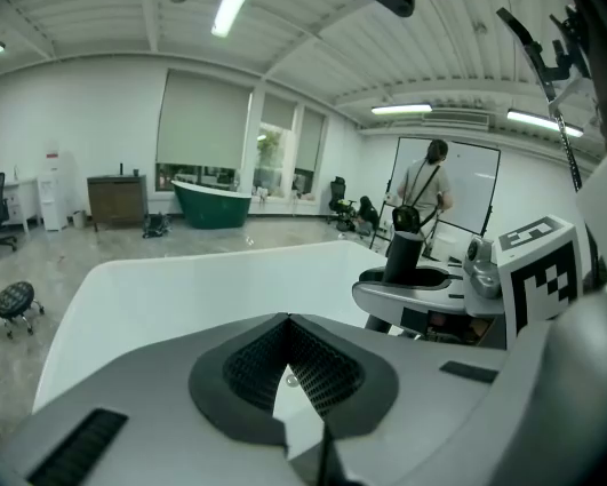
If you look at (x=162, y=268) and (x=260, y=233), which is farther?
(x=260, y=233)

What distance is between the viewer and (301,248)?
972mm

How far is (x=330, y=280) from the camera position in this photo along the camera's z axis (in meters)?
1.167

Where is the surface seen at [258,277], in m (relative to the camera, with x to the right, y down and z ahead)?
(-0.213, 0.168, 0.812)

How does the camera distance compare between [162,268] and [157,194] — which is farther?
[157,194]

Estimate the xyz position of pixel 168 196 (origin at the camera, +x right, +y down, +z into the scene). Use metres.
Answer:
(-2.201, -0.750, 2.283)

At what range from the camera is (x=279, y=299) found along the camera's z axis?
3.098 feet

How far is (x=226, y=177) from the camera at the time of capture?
9.450 ft

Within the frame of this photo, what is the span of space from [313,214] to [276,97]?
2716 millimetres

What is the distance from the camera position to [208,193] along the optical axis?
6.727 feet

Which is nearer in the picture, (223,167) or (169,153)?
(169,153)

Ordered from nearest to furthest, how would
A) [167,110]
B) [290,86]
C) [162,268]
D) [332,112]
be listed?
[162,268]
[167,110]
[290,86]
[332,112]

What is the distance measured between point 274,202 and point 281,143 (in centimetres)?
124.5

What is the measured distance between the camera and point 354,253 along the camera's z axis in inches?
46.87

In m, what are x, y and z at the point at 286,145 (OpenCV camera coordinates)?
(-0.324, -2.009, 3.246)

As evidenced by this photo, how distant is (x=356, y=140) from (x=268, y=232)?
356.2 cm

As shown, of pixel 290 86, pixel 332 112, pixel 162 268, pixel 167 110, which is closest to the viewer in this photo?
pixel 162 268

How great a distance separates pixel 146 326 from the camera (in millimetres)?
446

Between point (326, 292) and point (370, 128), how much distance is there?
4440 mm

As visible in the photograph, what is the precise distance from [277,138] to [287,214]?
1617 millimetres

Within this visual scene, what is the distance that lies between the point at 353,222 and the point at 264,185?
2.074 meters

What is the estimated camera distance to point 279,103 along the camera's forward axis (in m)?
2.749

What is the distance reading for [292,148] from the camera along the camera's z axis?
326.6 centimetres
